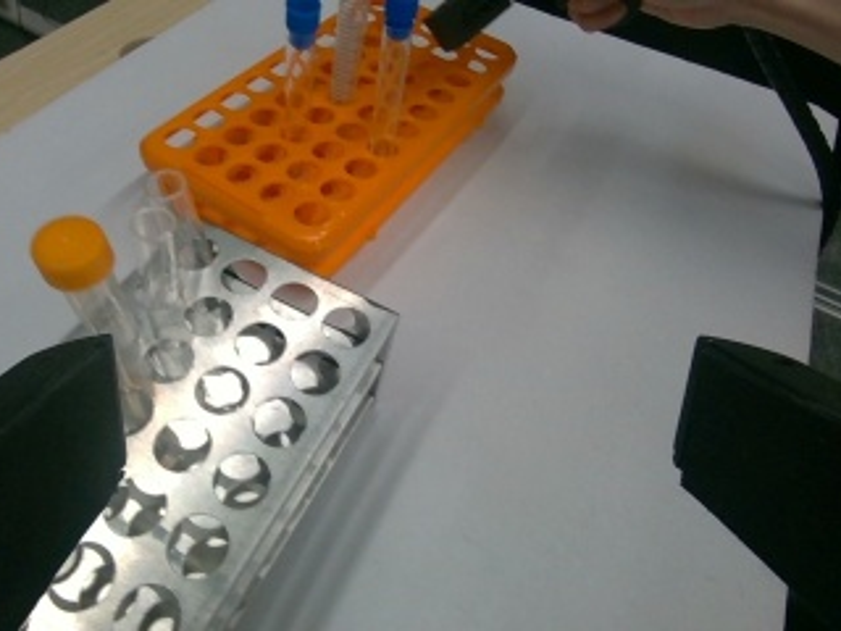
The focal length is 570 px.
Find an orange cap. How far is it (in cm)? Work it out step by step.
Location: (69, 245)
Opposite edges: (55, 220), (88, 285)
Size in the image = √((88 − 55)² + (285 − 220)²) = 73 px
Actual size ≈ 2.2 cm
Distance from the camera = focal length × actual size ÷ size in the image = 570 × 2.2 ÷ 73 = 17.2 cm
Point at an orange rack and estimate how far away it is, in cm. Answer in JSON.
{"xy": [303, 193], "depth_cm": 29.5}
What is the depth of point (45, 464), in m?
0.07
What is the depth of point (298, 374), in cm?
20.9
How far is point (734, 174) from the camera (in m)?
0.41
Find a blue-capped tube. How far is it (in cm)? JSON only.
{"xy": [390, 64], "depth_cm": 28.1}
